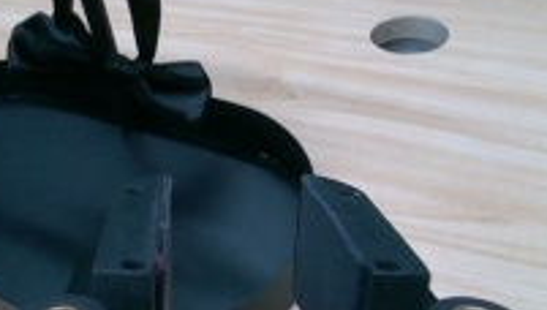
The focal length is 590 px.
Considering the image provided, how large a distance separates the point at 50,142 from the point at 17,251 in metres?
0.091

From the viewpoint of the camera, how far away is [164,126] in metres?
0.359

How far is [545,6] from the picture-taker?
0.431 metres

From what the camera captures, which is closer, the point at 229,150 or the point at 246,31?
the point at 229,150

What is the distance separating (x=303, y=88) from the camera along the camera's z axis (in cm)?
38.4

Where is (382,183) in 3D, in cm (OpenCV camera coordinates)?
(5.4, 1.5, 31.2)

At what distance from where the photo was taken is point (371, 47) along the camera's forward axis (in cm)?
41.3

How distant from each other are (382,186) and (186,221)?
101 millimetres

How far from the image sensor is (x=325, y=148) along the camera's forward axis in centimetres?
33.8

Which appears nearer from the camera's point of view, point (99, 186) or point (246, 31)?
point (99, 186)

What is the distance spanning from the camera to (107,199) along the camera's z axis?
315mm

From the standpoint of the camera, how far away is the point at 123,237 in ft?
0.264

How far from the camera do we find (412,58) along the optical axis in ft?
1.307

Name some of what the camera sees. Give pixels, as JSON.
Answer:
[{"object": "black bow tie", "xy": [112, 69]}]

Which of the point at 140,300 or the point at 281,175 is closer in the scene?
the point at 140,300

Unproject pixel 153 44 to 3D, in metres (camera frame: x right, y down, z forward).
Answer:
(-0.057, -0.052, 0.279)

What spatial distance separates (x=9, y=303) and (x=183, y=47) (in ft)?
0.837

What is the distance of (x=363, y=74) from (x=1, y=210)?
235mm
